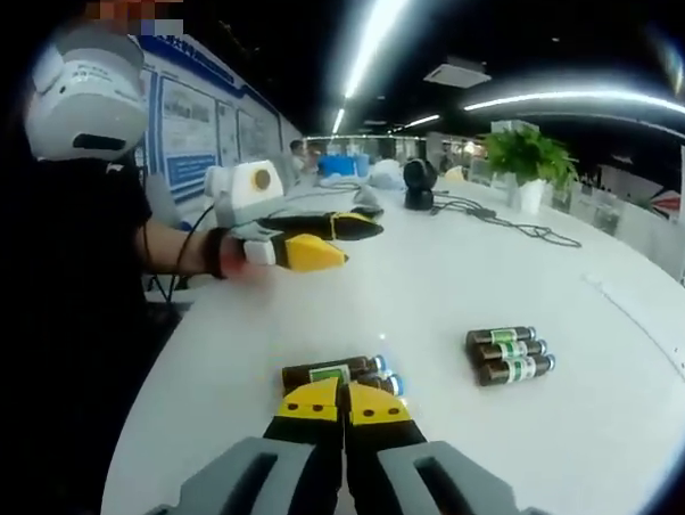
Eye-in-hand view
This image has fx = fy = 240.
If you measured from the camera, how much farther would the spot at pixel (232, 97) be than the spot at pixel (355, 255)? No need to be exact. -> 2.46 metres
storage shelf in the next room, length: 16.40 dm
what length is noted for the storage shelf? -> 16.40 dm
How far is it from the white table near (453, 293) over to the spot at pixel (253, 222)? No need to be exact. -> 0.24 metres
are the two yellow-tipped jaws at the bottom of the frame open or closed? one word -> Closed
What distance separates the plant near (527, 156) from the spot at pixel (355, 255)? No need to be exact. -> 0.70 metres
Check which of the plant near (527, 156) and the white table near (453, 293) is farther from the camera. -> the plant
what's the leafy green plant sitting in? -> The leafy green plant is in a white pot.
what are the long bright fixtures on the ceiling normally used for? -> They are used to light up the room.
